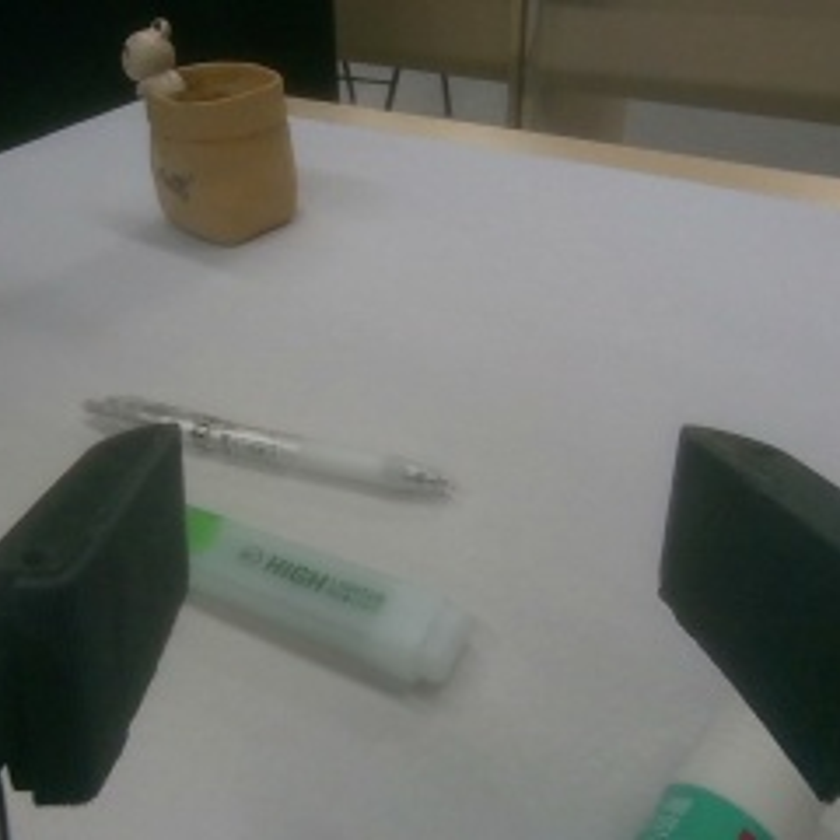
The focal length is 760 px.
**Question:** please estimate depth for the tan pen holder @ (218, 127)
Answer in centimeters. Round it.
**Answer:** It's 37cm away.

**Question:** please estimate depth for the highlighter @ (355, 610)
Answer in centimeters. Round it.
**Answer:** It's 20cm away.

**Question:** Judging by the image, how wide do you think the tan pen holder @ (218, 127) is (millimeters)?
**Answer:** My estimate is 74mm.

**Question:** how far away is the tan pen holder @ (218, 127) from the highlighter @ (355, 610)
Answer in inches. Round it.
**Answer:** roughly 11in

